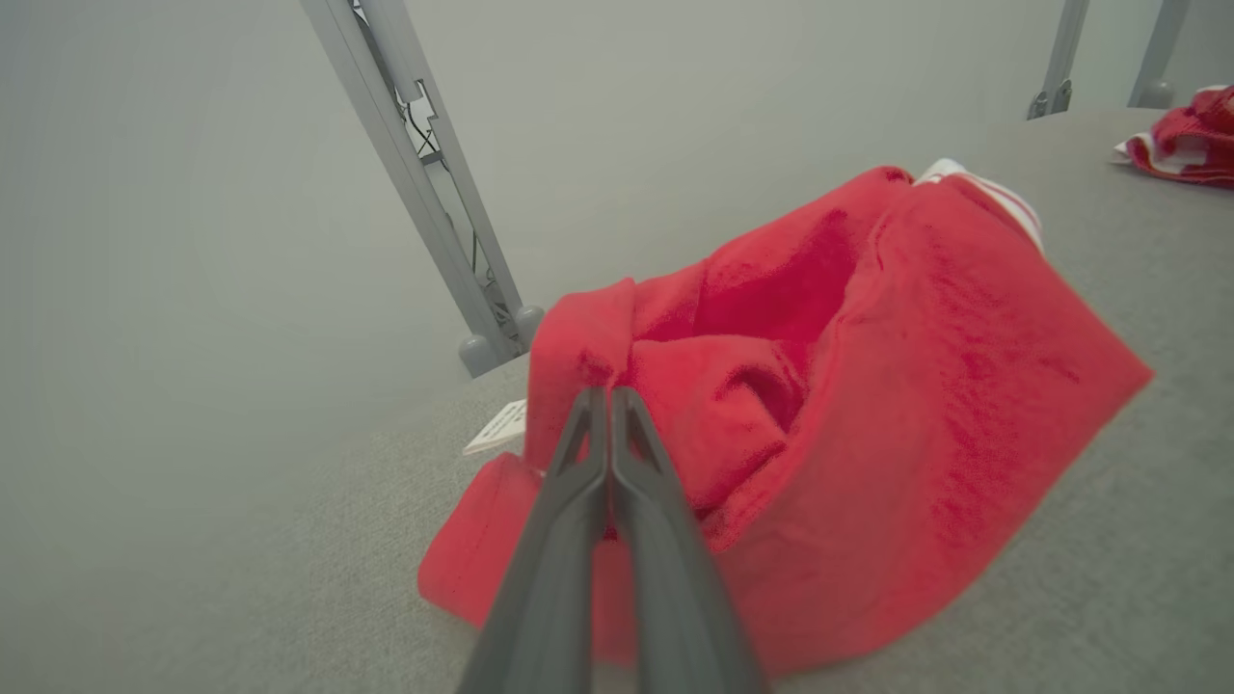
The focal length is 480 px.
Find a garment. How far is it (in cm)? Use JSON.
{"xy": [875, 369], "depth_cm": 11.0}
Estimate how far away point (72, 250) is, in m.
0.364
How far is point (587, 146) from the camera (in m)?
0.520
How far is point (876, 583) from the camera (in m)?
0.111
